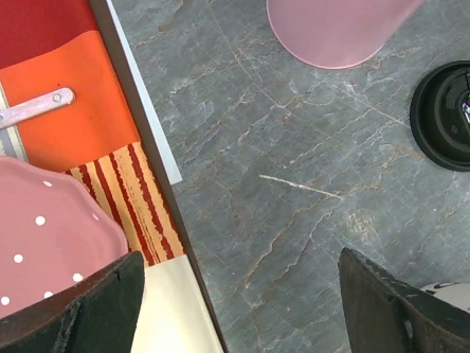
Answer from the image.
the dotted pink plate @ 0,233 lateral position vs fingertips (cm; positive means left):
18.1
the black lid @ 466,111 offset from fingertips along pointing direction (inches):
7.0
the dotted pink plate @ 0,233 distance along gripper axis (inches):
3.9
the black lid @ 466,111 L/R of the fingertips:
right
